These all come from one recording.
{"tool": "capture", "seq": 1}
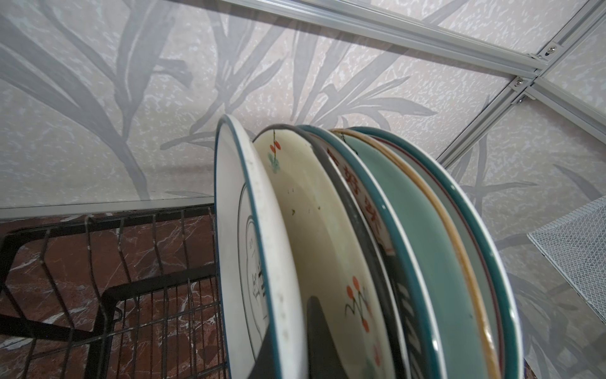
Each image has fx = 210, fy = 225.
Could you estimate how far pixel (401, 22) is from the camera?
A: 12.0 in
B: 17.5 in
A
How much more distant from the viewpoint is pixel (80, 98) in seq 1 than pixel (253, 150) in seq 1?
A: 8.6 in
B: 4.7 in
A
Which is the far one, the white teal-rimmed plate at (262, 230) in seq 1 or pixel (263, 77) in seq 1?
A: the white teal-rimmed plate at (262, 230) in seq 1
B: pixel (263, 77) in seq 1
B
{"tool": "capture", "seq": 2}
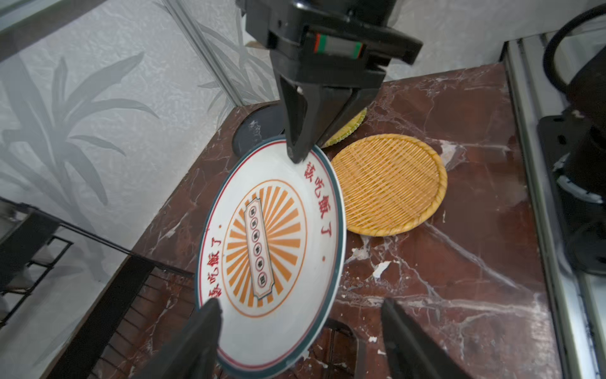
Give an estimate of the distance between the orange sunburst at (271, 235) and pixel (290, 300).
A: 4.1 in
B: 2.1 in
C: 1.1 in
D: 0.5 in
B
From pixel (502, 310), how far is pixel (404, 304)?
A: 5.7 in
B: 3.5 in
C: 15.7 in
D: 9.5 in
B
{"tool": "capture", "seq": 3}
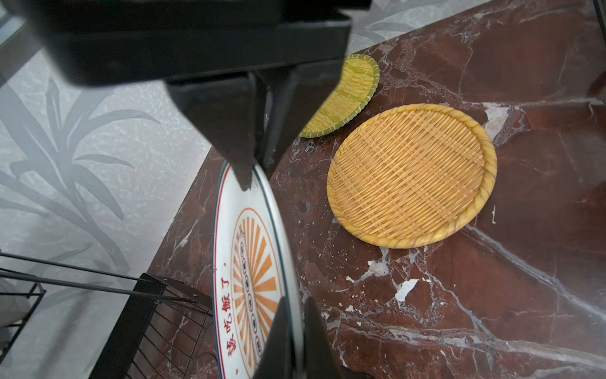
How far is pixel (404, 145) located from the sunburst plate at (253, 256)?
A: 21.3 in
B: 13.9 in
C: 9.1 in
C
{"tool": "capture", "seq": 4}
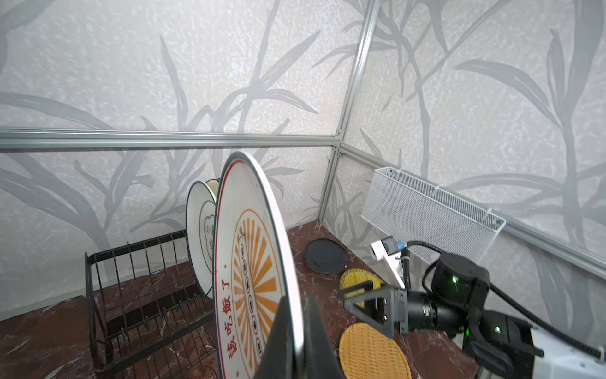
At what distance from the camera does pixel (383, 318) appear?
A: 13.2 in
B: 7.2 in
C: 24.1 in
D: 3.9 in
A
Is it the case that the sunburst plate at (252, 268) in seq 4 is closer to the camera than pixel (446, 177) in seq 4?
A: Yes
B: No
A
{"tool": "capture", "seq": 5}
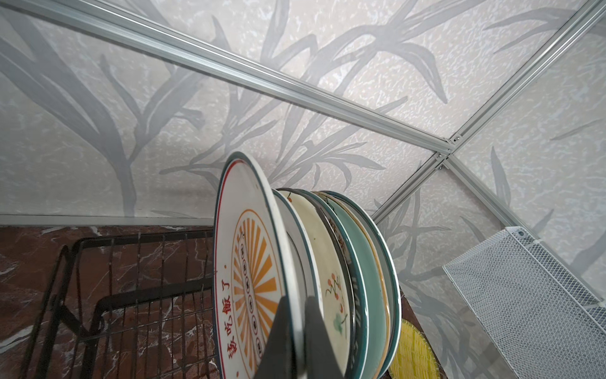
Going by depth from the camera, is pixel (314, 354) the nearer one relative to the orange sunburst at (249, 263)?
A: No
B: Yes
B
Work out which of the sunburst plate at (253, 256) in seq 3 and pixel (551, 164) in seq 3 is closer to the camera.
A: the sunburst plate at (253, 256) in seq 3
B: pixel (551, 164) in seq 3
A
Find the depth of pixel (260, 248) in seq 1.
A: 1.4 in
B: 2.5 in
B
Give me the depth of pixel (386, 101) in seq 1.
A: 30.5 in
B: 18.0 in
B
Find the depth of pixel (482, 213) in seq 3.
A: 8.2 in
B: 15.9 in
A
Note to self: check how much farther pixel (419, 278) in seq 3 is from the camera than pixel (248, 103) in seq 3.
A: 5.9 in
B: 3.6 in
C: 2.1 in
A
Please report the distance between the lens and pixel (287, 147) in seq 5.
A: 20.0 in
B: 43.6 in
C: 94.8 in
A
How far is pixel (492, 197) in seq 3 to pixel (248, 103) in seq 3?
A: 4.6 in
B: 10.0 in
B
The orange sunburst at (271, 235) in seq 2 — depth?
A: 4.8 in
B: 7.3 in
B
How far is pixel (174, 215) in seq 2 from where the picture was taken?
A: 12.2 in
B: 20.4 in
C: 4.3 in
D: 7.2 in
B
